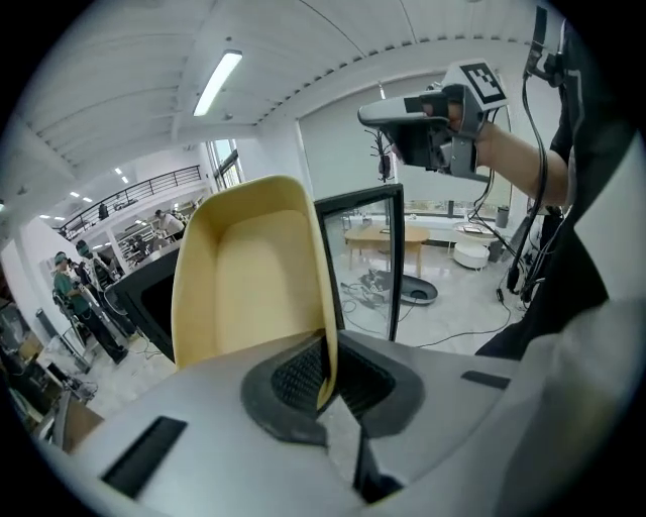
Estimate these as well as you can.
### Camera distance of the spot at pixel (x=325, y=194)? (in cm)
303.4 cm

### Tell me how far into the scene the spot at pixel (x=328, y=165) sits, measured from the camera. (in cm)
267.8 cm

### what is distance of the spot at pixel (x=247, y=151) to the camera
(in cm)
326.0 cm

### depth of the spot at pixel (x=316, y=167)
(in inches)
111.3 in

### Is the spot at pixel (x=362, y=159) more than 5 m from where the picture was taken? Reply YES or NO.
NO

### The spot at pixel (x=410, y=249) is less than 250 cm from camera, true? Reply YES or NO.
YES

